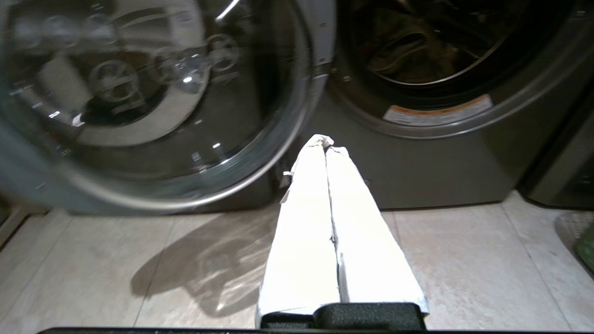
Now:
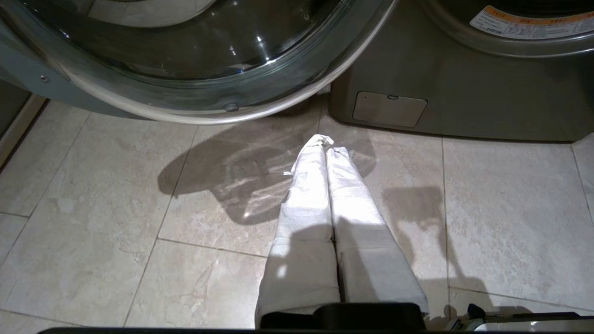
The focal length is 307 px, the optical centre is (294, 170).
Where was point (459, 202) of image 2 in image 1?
[418, 267]
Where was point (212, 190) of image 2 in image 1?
[185, 286]
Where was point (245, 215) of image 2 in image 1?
[219, 307]
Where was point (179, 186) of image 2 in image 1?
[152, 287]
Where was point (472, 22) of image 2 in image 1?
[385, 117]
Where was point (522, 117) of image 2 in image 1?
[451, 185]
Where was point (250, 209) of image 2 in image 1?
[224, 300]
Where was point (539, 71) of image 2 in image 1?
[447, 147]
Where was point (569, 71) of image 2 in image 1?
[468, 145]
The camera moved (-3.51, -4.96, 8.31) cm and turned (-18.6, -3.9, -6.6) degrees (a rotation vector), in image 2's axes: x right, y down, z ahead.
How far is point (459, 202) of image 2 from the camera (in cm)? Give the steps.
Match in image 1: (418, 267)
Lens distortion: small
Without the rotation = (418, 267) rotated by (18.6, 3.9, 6.6) degrees = (429, 180)
Parallax in x = 429 - 459 = -30 px
Pixels from centre = 429 - 294 = 135 px
Depth = (focal length × move right - pixels from centre × move ahead) / parallax = (307 × (-3.51) - 135 × 8.31) / (-30) = (-1077.57 - 1121.85) / (-30) = -2199.42 / (-30) = 73.3 cm
